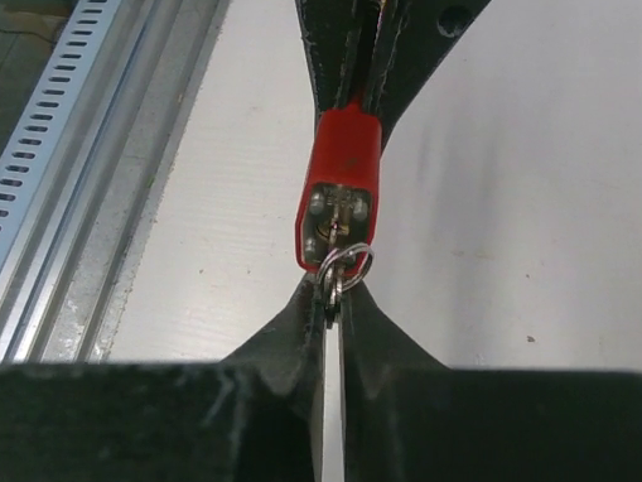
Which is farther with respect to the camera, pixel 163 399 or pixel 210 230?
pixel 210 230

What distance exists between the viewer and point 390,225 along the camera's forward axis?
0.962 feet

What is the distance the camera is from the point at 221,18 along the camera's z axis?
0.367 metres

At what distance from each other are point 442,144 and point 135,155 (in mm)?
205

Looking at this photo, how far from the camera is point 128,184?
328 millimetres

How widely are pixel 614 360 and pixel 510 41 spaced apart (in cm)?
21.6

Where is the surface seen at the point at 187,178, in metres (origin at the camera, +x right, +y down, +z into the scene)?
(-0.087, -0.041, 0.321)

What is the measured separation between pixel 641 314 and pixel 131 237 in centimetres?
30.1

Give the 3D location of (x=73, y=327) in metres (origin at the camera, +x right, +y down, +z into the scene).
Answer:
(-0.148, 0.051, 0.299)

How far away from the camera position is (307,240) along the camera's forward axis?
12.0cm

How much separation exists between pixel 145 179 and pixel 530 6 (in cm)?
29.4

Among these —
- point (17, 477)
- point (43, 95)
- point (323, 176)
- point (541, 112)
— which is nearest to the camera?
point (17, 477)

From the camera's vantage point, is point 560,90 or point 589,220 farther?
point 560,90

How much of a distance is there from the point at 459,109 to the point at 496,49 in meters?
0.055

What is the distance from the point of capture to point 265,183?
0.313 metres

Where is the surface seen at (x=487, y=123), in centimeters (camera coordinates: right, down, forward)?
(10.7, -7.6, 30.9)

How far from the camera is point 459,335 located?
0.267 meters

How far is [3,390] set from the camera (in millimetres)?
35

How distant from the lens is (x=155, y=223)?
313mm

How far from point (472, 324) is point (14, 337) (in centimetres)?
26.9

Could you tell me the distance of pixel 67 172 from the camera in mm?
337

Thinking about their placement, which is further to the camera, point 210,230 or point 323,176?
point 210,230

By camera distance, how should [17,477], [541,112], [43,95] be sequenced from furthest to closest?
1. [43,95]
2. [541,112]
3. [17,477]
